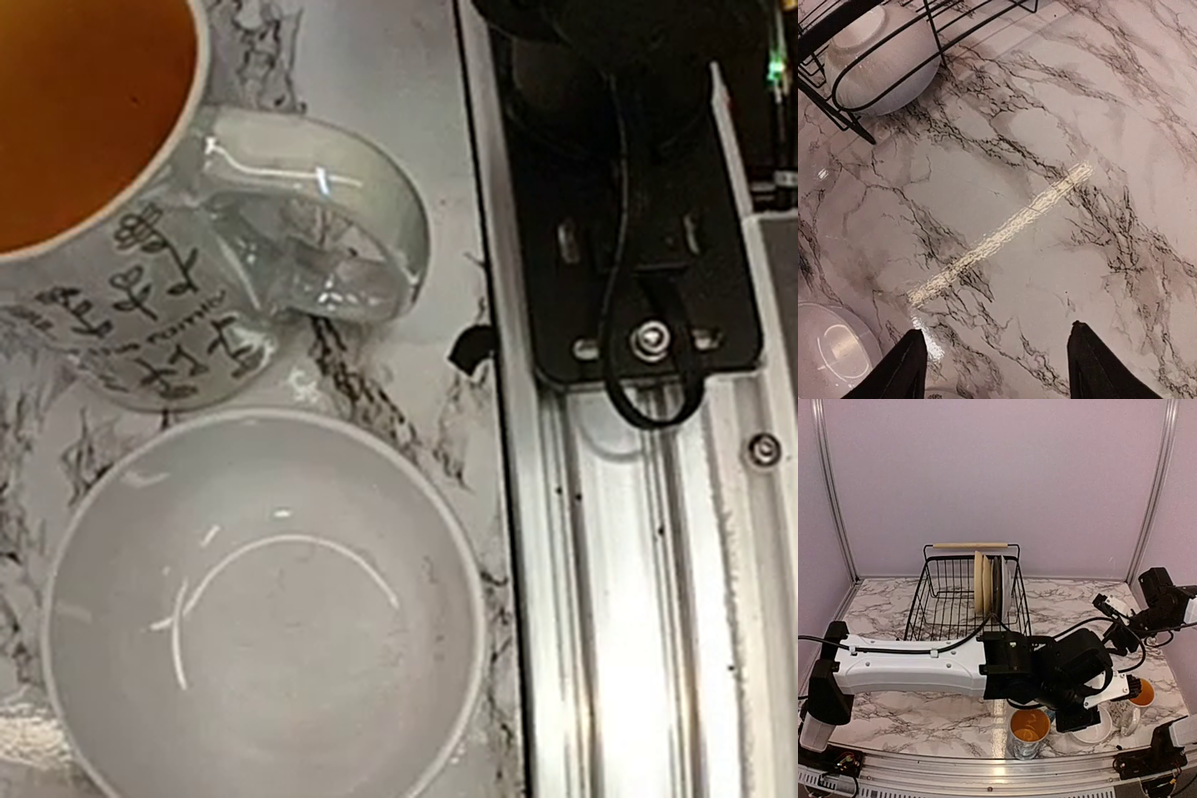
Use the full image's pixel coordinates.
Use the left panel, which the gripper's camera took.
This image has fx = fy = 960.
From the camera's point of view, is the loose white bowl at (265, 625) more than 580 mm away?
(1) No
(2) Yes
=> (1)
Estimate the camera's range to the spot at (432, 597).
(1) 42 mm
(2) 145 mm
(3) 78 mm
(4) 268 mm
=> (4)
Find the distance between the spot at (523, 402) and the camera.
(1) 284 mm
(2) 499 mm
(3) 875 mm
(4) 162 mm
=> (1)
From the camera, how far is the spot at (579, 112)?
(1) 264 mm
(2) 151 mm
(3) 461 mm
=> (1)
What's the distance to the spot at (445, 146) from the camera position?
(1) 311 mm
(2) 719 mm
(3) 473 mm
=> (1)
